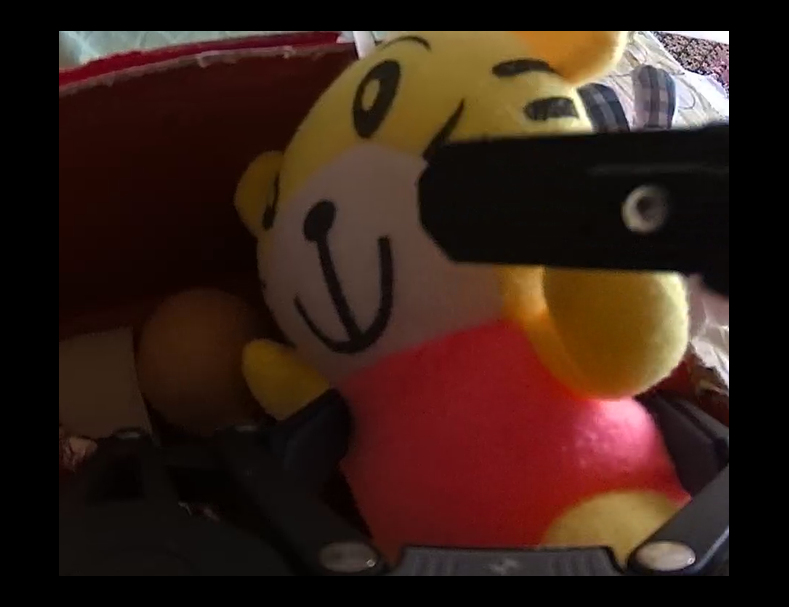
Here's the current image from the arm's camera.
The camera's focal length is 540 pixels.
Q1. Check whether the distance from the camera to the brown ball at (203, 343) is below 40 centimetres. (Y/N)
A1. Y

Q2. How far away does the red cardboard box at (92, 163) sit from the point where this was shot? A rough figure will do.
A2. roughly 15 centimetres

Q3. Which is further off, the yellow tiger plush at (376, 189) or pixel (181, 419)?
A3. pixel (181, 419)

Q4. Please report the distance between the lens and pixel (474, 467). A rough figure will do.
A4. roughly 11 centimetres

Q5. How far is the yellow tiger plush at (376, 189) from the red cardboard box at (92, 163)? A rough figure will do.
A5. roughly 10 centimetres

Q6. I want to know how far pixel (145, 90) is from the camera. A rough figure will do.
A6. roughly 14 centimetres

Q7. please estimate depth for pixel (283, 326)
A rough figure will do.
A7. roughly 16 centimetres

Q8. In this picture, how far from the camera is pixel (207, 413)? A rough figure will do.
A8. roughly 18 centimetres

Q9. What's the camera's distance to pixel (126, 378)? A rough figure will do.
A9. roughly 18 centimetres

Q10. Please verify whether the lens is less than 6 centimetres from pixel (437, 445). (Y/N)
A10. N

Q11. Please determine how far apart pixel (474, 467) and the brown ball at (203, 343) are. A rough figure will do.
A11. roughly 11 centimetres

